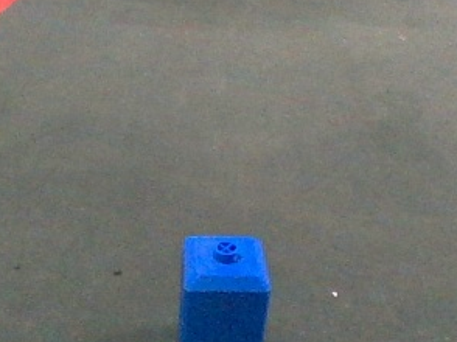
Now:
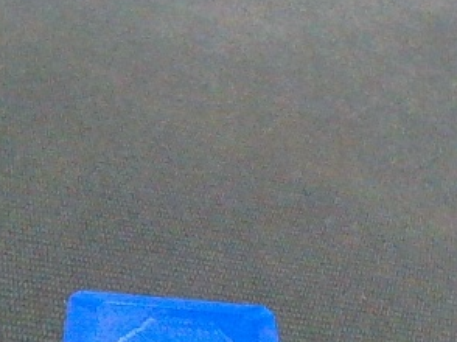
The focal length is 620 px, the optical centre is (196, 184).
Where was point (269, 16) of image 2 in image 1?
[271, 136]
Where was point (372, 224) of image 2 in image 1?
[332, 236]
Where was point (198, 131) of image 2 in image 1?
[232, 201]
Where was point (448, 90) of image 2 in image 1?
[386, 165]
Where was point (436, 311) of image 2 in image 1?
[366, 272]
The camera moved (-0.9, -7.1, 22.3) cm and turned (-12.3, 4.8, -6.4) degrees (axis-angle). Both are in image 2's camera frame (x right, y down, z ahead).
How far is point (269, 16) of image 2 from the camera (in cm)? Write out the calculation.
In image 1: (271, 136)
Lens distortion: small
Corrected for the turn = (271, 136) rotated by (12.3, -4.8, 6.4) degrees = (233, 5)
Disparity in x = 233 - 269 = -36 px
Pixels from centre = 233 - 196 = 37 px
Depth = (focal length * move right - pixels from centre * move ahead) / disparity = (620 * (-0.9) - 37 * 22.3) / (-36) = (-558 - 825.1) / (-36) = -1383.1 / (-36) = 38.4 cm
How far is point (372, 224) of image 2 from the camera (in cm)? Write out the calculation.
In image 1: (332, 236)
Lens distortion: small
Corrected for the turn = (332, 236) rotated by (12.3, -4.8, 6.4) degrees = (280, 115)
Disparity in y = 115 - 224 = -109 px
Pixels from centre = 115 - 184 = -69 px
Depth = (focal length * move down - pixels from centre * move ahead) / disparity = (620 * (-7.1) - (-69) * 22.3) / (-109) = (-4402 - (-1538.7)) / (-109) = -2863.3 / (-109) = 26.3 cm
